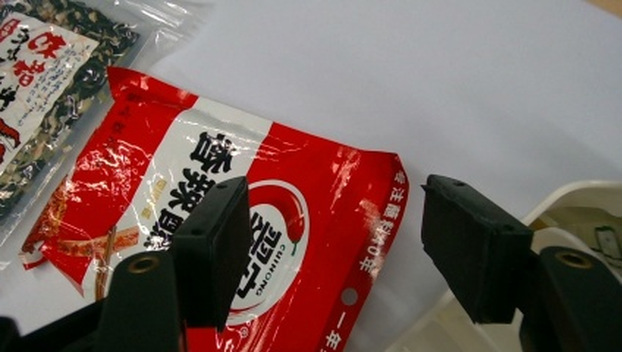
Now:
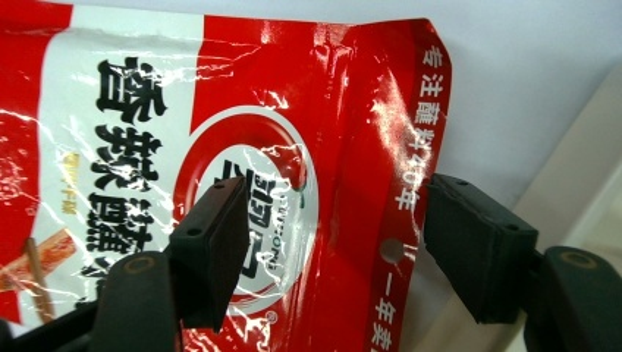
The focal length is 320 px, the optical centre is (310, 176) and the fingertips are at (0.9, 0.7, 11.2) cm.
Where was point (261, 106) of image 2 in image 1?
[289, 183]
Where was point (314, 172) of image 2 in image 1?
[308, 233]
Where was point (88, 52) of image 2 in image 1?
[198, 124]
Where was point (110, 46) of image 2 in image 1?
[212, 124]
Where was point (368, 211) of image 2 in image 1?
[339, 267]
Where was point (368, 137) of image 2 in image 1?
[351, 219]
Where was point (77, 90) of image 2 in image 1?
[182, 144]
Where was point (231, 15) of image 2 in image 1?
[289, 126]
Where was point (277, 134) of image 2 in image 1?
[294, 203]
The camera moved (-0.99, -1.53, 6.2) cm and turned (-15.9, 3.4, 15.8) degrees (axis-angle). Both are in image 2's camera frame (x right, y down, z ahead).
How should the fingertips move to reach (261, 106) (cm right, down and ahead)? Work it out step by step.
Match in image 1: (289, 183)
Lens distortion: small
Without the rotation = (289, 183) rotated by (15.9, -3.4, -15.8) degrees = (259, 102)
Shift in y = 102 - 106 = -4 px, too small to triangulate
Estimated depth ≈ 12.9 cm
Right of the camera = (x - centre x) · depth / focal length = (261 - 310) · 12.9 / 320 = -2.0 cm
Down from the camera = (y - centre y) · depth / focal length = (106 - 176) · 12.9 / 320 = -2.8 cm
From the fingertips = (right, down, depth) - fingertips = (-2.0, -2.8, 12.9) - (0.9, 0.7, 11.2) = (-2.9, -3.5, 1.7) cm
If I closed now, would that point be between the fingertips? no
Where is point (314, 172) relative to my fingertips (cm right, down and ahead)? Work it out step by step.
Match in image 1: (308, 233)
Lens distortion: small
Without the rotation = (308, 233) rotated by (15.9, -3.4, -15.8) degrees = (293, 146)
Shift in y = 146 - 172 = -26 px
Pixels from centre = 146 - 176 = -30 px
Depth = (focal length · move down - pixels from centre · move ahead) / shift = (320 · (-1.53) - (-30) · 6.2) / (-26) = (-489.6 - (-186)) / (-26) = -303.6 / (-26) = 11.7 cm
Right of the camera = (x - centre x) · depth / focal length = (314 - 310) · 11.7 / 320 = 0.1 cm
Down from the camera = (y - centre y) · depth / focal length = (172 - 176) · 11.7 / 320 = -0.1 cm
From the fingertips = (right, down, depth) - fingertips = (0.1, -0.1, 11.7) - (0.9, 0.7, 11.2) = (-0.8, -0.8, 0.5) cm
If I closed now, would that point be between the fingertips? maybe
